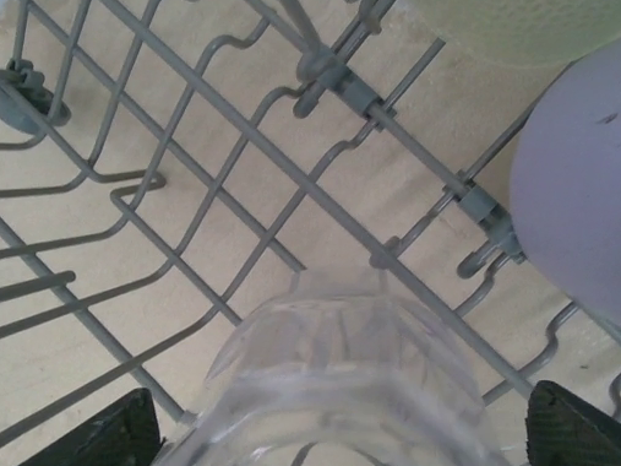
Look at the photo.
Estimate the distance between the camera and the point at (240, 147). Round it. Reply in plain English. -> About 23 cm from the camera.
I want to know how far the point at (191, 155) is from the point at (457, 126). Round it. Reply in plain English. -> That's roughly 13 cm.
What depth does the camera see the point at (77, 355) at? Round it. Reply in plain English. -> It's roughly 29 cm from the lens.
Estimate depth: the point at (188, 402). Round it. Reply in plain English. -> It's roughly 27 cm from the lens.
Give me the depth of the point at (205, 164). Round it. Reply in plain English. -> The point at (205, 164) sits about 24 cm away.
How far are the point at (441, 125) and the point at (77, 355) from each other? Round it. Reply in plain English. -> Close to 25 cm.
